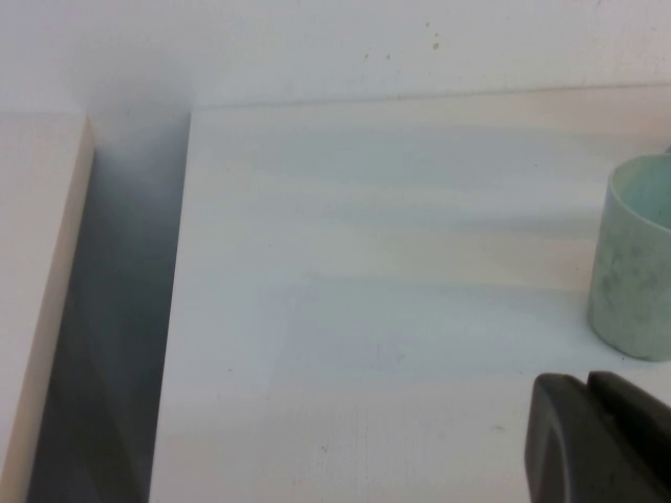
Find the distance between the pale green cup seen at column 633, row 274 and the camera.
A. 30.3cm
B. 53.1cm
A
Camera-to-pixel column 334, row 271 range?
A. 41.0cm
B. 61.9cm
A
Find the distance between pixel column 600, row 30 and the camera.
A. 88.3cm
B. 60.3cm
B
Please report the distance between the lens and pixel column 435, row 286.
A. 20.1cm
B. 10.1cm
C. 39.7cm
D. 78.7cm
C
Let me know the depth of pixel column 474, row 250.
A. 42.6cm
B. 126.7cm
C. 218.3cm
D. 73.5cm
A
